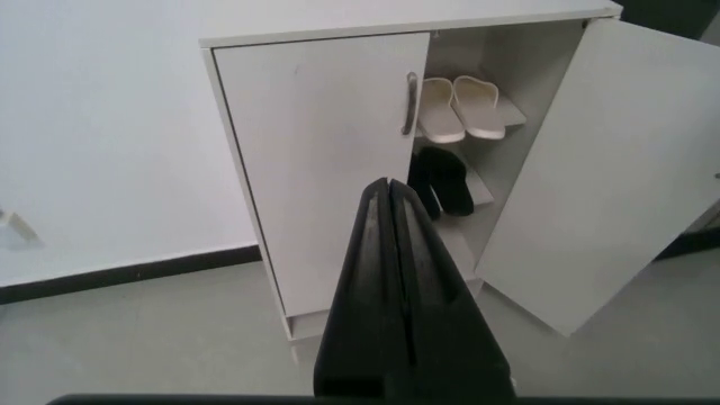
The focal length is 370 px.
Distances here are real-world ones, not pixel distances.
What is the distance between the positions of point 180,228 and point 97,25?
1.795ft

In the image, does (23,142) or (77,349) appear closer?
(23,142)

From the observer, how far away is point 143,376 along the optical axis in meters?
0.960

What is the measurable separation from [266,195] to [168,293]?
745 mm

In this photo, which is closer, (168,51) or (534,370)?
(168,51)

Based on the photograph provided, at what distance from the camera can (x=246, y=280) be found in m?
1.145

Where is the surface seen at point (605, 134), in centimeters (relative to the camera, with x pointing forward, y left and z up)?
(58.8, -40.2, 11.7)

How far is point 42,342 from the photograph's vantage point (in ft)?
3.316

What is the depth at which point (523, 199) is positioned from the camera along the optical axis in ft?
2.505

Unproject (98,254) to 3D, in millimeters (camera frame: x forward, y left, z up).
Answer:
(1031, 735, -137)

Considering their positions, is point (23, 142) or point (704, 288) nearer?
point (23, 142)

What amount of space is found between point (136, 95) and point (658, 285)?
1.585 metres

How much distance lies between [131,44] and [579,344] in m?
1.332

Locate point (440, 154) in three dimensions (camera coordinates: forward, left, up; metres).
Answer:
(0.928, -0.208, 0.131)

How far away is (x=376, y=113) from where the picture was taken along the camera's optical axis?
0.519 m

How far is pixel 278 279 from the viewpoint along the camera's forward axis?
752 millimetres

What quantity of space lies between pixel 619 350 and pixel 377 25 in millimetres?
1158

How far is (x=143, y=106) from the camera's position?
75.0 centimetres

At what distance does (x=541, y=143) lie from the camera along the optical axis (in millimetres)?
671

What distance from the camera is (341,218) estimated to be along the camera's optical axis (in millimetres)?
672

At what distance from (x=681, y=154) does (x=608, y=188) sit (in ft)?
0.379
